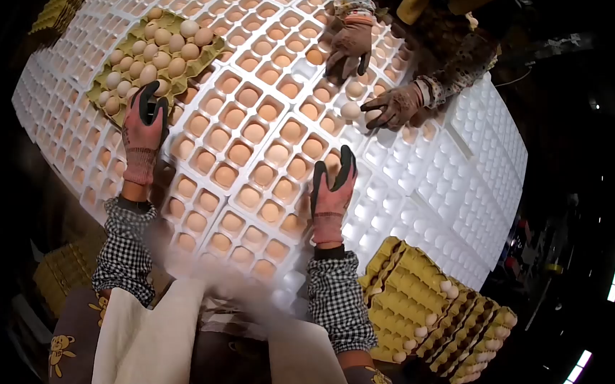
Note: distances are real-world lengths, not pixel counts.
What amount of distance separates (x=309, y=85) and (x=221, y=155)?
0.248 metres

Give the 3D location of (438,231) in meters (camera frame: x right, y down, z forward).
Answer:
(0.403, 0.123, 0.584)

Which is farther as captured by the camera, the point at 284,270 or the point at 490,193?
the point at 490,193

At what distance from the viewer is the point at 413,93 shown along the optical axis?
0.420m

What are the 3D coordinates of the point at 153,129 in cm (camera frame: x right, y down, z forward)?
(-22.8, -9.2, 25.9)

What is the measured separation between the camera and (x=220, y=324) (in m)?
0.211

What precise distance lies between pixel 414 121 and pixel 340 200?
392 mm

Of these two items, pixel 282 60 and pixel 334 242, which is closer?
pixel 334 242

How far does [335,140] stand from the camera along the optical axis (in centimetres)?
48.5

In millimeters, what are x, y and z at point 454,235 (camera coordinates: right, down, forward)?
(496, 148, 609)

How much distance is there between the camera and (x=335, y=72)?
43.0 centimetres

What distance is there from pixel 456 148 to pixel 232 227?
700 mm

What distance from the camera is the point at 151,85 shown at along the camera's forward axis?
0.258 metres

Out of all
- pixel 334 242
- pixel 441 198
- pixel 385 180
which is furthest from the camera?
pixel 441 198

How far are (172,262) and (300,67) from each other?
1.827ft

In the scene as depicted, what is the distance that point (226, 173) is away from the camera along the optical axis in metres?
0.456

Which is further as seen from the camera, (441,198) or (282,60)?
(441,198)

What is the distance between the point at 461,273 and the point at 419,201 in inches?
16.06

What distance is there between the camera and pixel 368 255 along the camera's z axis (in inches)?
21.10

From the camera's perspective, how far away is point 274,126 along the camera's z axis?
44.2 centimetres

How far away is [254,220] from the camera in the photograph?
449 millimetres

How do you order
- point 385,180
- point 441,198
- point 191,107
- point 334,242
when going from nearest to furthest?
point 334,242 < point 191,107 < point 385,180 < point 441,198

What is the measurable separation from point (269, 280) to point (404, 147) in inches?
18.51
